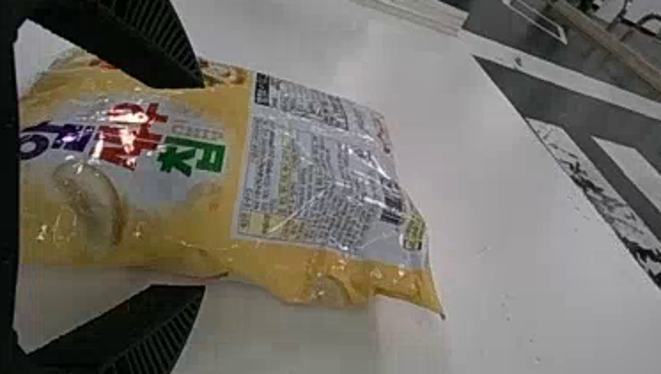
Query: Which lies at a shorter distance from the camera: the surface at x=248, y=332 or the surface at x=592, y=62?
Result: The surface at x=248, y=332.
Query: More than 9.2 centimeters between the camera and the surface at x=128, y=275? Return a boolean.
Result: True
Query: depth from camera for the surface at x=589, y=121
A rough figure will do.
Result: Around 317 centimeters.
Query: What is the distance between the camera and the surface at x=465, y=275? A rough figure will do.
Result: Around 29 centimeters.
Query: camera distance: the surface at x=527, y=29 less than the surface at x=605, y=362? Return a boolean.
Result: False
